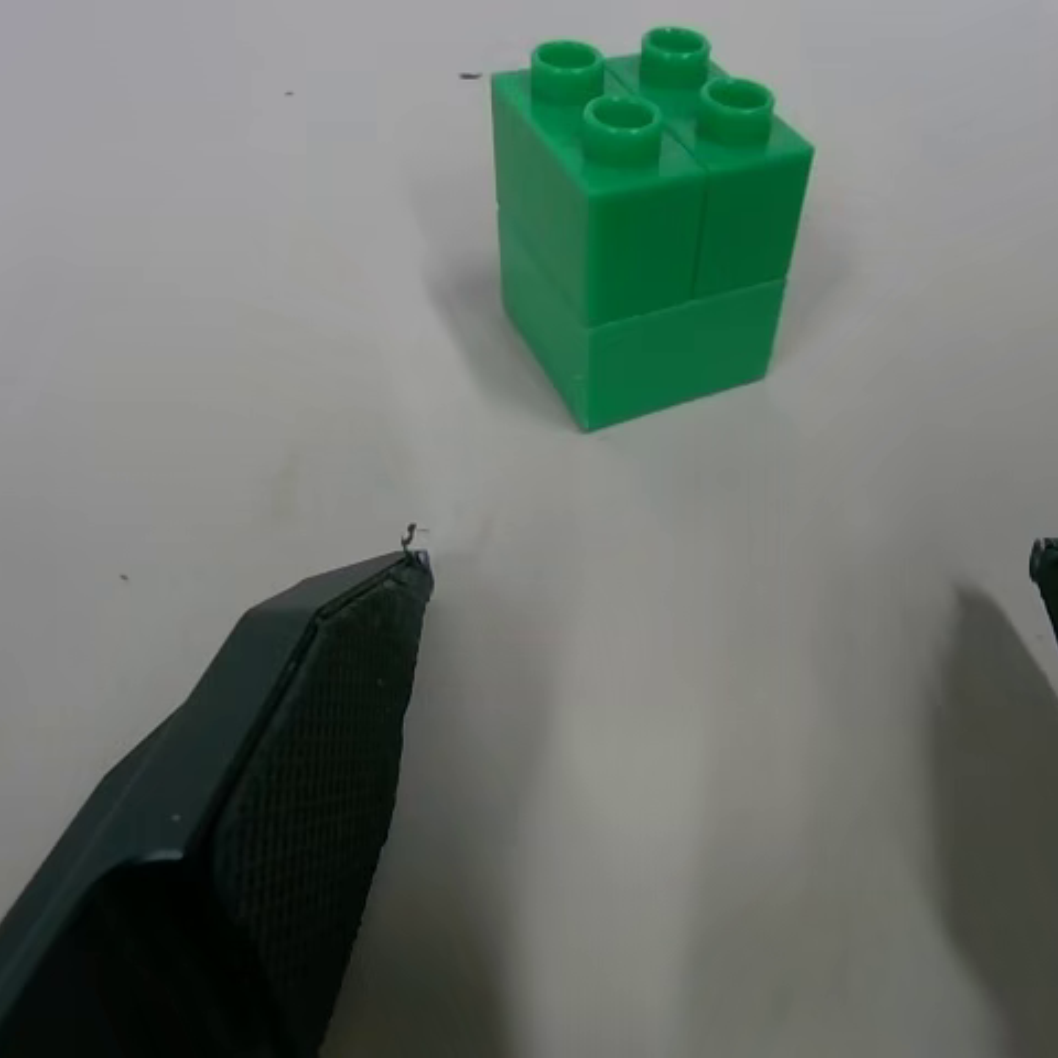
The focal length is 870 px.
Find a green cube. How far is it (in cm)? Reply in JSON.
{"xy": [649, 223], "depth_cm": 10.2}
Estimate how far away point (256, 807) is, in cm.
6.0
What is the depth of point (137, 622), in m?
0.10
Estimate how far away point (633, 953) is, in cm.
8.3
